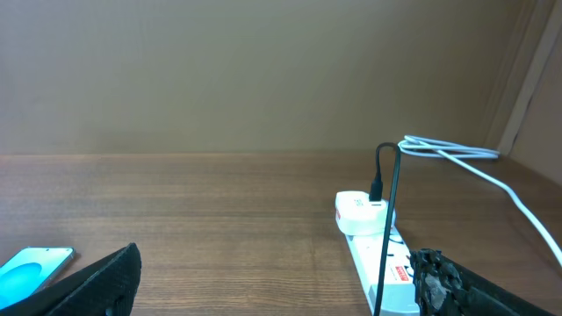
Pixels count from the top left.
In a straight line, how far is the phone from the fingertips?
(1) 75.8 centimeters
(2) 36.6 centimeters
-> (2)
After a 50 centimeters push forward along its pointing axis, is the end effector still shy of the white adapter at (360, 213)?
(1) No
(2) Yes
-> (1)
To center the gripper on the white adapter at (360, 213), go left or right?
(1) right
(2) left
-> (1)
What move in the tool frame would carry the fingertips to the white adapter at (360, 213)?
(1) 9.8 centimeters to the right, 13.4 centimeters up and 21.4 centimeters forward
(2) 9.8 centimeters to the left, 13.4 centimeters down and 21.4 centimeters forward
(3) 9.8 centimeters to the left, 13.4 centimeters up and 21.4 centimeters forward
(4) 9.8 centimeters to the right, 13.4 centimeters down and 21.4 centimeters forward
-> (4)
